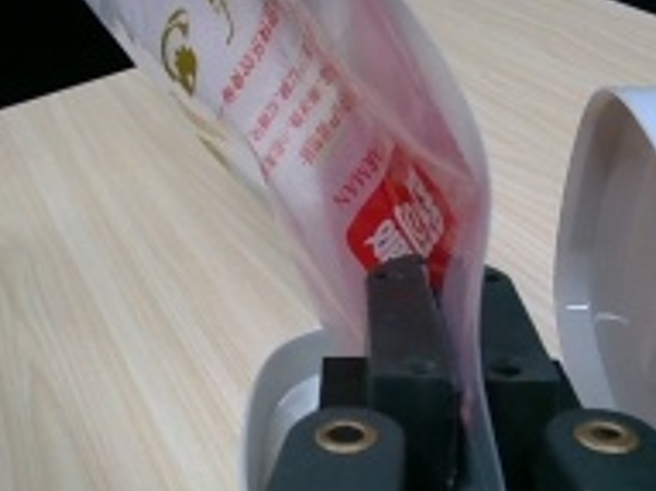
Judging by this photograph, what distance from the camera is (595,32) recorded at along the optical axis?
59.2 cm

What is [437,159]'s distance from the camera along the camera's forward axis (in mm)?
102

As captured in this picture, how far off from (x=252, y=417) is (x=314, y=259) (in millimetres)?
63

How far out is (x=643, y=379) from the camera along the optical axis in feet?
0.528

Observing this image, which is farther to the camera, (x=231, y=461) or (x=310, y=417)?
(x=231, y=461)

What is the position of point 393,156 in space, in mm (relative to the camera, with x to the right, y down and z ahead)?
(10, -13, 113)

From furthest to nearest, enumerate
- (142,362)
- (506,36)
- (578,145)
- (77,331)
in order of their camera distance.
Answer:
(506,36)
(77,331)
(142,362)
(578,145)

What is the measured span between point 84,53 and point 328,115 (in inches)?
48.79

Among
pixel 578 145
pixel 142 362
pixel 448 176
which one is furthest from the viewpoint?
pixel 142 362

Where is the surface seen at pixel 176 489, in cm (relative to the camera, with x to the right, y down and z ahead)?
(-6.0, 9.8, 29.8)

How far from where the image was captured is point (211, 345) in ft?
1.184

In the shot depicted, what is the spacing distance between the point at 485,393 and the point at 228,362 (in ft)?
0.919

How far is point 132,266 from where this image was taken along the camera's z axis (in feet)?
1.371

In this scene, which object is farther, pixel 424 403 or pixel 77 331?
pixel 77 331

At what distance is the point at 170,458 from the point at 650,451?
0.885 feet

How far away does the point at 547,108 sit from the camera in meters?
0.505

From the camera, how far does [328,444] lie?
0.070 meters

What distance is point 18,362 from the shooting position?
368 mm

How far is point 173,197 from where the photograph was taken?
0.468m

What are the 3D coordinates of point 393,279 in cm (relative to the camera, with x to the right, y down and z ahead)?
(1.0, 0.5, 10.9)

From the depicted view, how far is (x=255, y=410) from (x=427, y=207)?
0.334 ft

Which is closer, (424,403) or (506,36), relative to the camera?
(424,403)
